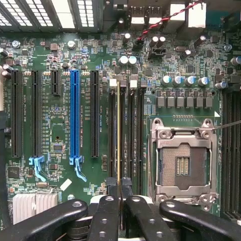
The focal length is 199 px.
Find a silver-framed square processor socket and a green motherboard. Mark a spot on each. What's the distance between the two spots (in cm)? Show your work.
Silver-framed square processor socket: at (183, 160), depth ≈ 21.5 cm
Green motherboard: at (57, 65), depth ≈ 21.2 cm
Gap across the image ≈ 17.1 cm
Depth gap = 21.5 − 21.2 = 0.3 cm
Distance = √(gap across the image² + depth gap²) = √(17.1² + 0.3²) = 17.1 cm
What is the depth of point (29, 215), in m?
0.204
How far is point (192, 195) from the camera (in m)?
0.214
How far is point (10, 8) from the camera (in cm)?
16.7
